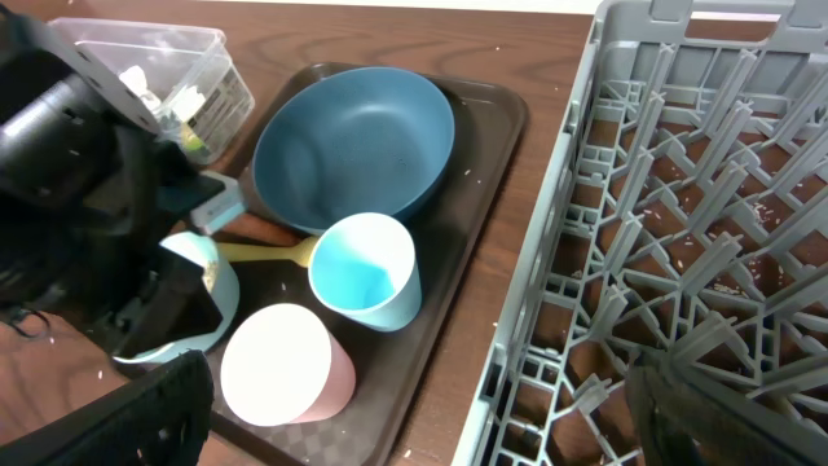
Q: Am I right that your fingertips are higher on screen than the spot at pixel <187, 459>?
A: yes
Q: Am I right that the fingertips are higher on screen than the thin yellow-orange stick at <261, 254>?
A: no
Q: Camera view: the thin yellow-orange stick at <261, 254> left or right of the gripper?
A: left
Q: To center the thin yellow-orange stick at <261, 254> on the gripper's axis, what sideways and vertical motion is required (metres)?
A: left 0.15 / down 0.12
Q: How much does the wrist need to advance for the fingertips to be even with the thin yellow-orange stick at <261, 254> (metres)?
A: 0.29
